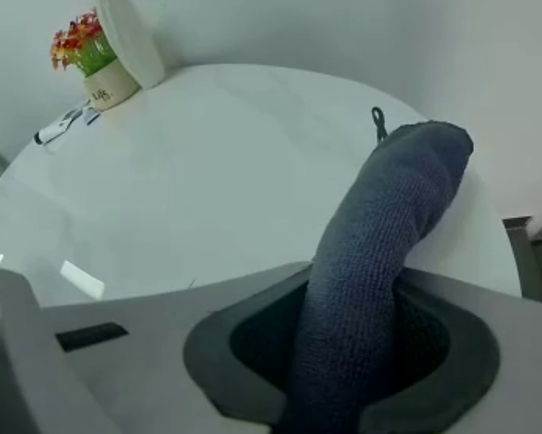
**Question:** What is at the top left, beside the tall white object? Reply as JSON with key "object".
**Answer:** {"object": "potted flowers"}

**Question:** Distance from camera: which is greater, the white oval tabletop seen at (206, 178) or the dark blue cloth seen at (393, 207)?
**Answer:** The white oval tabletop.

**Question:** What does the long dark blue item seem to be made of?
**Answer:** Textured woven or knitted fabric

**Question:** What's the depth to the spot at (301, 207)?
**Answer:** Roughly 0.164m from the viewpoint.

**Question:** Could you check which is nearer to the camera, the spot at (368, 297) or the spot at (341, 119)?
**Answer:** That's the spot at (368, 297).

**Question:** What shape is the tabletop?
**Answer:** Round or oval

